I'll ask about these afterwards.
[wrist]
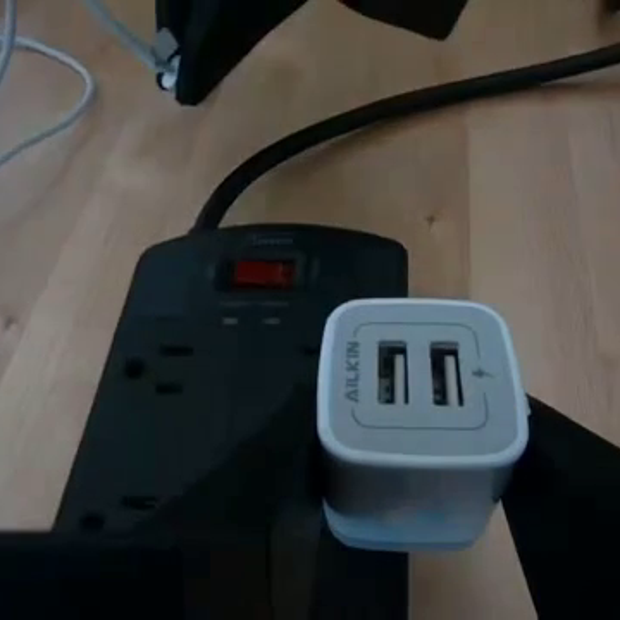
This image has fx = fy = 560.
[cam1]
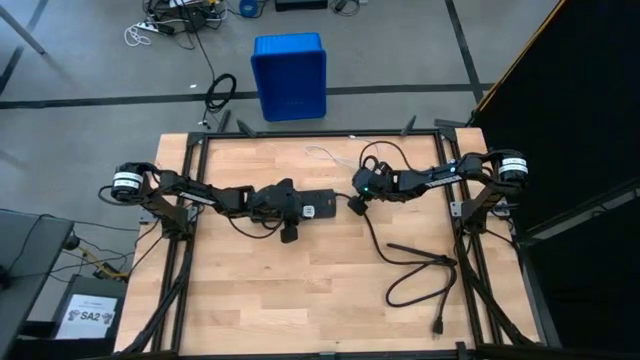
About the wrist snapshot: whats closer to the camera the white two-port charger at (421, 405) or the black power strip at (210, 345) the white two-port charger
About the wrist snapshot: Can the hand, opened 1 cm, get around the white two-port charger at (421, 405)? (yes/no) no
